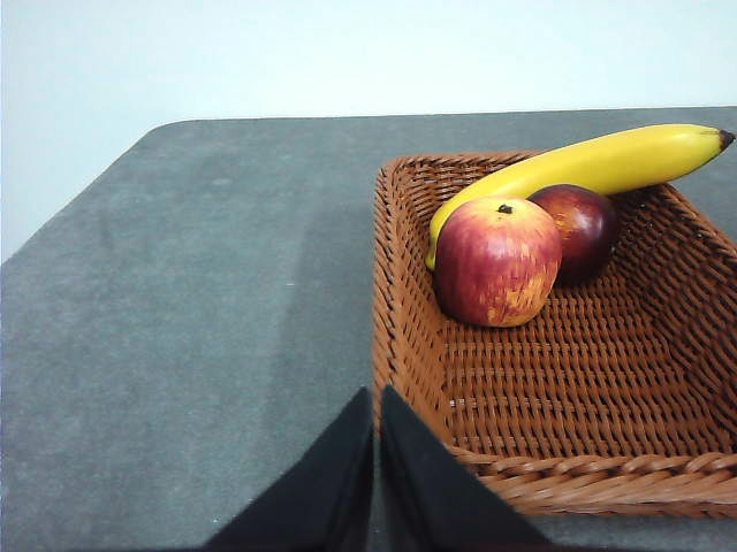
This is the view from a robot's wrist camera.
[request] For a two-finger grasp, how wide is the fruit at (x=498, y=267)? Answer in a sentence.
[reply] It's about 6.7 centimeters across.
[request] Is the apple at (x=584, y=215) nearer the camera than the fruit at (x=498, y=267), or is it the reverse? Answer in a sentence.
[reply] The fruit is nearer.
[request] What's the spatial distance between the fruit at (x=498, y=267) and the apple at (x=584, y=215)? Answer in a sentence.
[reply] The distance is about 8.5 centimeters.
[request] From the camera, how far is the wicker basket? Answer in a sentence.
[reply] The depth is 26.2 centimeters.
